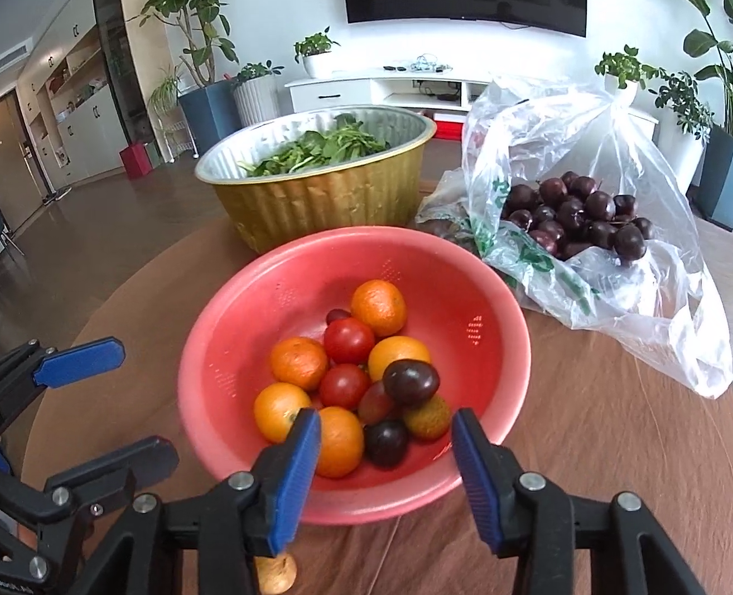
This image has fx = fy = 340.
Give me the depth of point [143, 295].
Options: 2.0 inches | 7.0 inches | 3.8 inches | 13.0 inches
13.0 inches
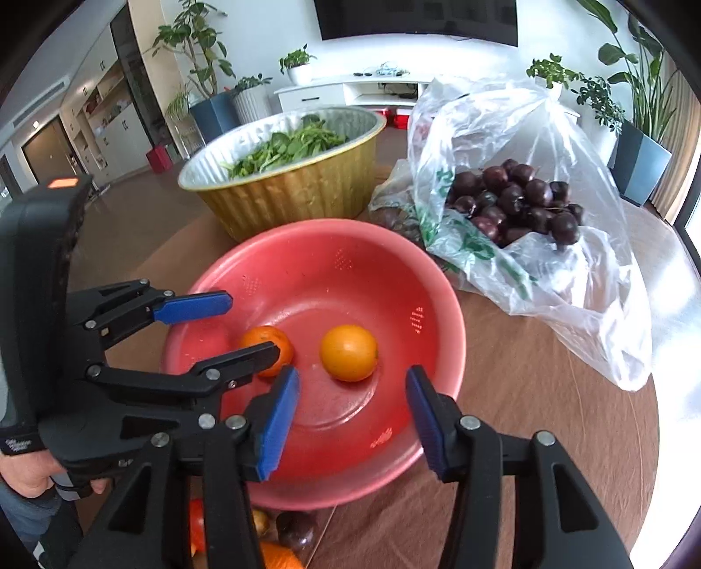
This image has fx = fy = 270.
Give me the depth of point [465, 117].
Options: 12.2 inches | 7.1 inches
7.1 inches
